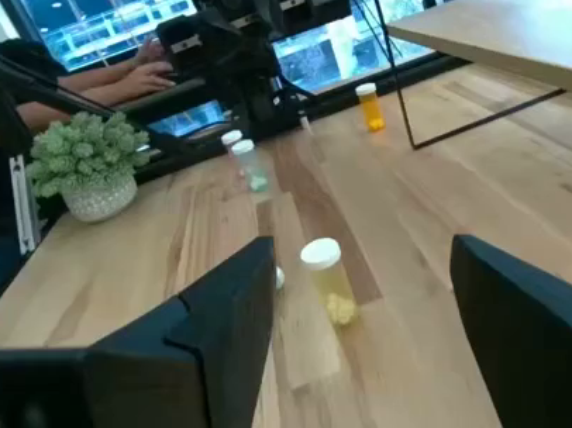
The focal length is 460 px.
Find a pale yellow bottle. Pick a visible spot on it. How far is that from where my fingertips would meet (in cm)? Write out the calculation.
Where the fingertips would meet: at (370, 252), depth ~ 10.9 cm
Pale yellow bottle: at (320, 254), depth ~ 30.4 cm
Forward = object depth - fingertip depth = 30.4 - 10.9 = 19.5 cm
Right of the fingertips ~ -1.5 cm
Down from the fingertips ~ 3.4 cm
Straight-line distance = sqrt(forward**2 + right**2 + down**2) = sqrt(19.5**2 + (-1.5)**2 + 3.4**2) = 19.9 cm
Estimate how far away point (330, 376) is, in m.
0.289
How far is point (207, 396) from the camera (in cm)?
6.2
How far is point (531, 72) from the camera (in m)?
0.251
